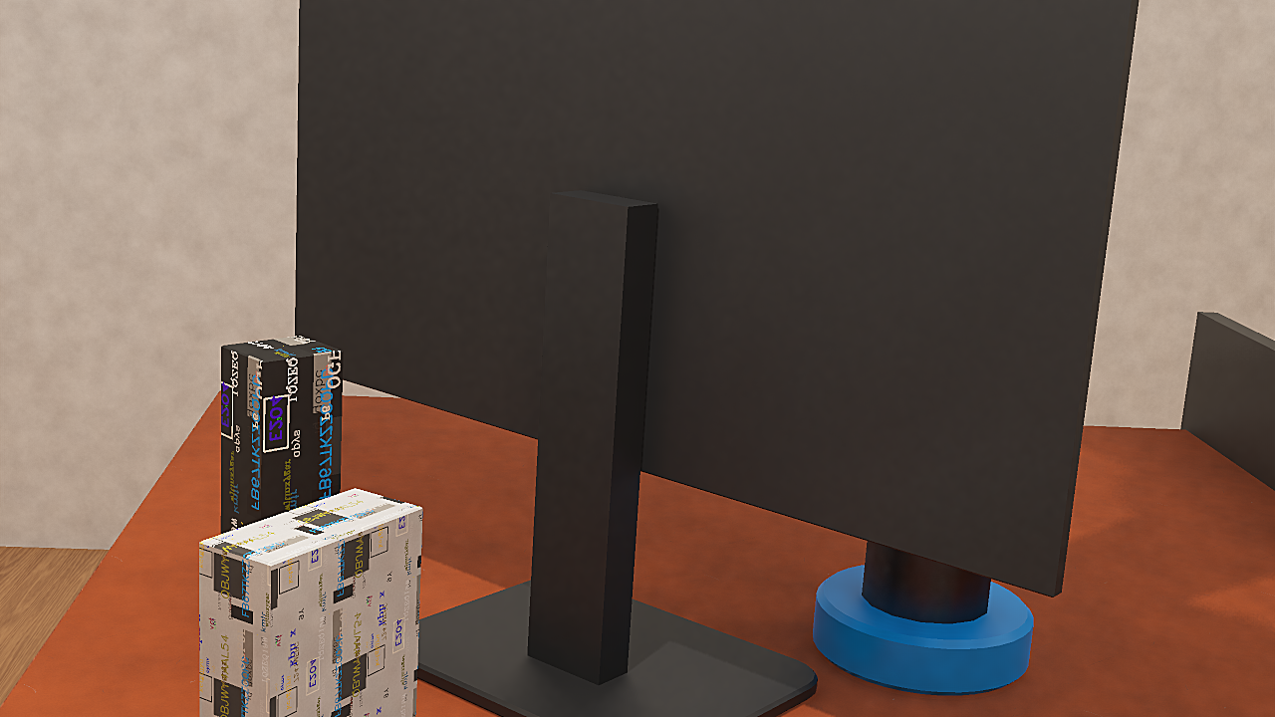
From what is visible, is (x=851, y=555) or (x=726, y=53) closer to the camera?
(x=726, y=53)

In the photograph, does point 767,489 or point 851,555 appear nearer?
point 767,489

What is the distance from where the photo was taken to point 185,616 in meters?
0.99

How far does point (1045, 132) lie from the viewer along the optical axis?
71.7 cm

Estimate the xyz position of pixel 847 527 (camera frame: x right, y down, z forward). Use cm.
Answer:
(10.6, 8.5, 81.4)

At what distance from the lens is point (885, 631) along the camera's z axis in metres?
0.94

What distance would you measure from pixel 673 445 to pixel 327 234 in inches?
11.82

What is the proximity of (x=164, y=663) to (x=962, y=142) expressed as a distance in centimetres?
53.0

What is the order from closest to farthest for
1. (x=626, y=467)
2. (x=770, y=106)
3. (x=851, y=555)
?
1. (x=770, y=106)
2. (x=626, y=467)
3. (x=851, y=555)

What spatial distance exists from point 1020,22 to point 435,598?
53.4cm

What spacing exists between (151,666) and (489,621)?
0.20m

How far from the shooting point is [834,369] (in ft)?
2.64

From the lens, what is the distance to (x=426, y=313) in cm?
99.0

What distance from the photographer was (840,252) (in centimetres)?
79.4

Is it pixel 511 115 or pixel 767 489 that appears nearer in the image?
pixel 767 489

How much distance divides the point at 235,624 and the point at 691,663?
0.38 m

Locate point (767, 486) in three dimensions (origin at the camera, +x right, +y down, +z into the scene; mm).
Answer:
(68, 67, 843)

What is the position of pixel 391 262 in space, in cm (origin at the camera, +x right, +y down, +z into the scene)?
(-15.3, -6.0, 100.4)

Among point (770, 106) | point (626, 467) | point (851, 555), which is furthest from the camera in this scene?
point (851, 555)

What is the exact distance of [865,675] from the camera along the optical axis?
0.95 m

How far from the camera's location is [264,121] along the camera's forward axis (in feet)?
9.59

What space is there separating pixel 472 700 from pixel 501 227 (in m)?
0.27

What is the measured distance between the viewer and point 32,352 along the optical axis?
2988 mm
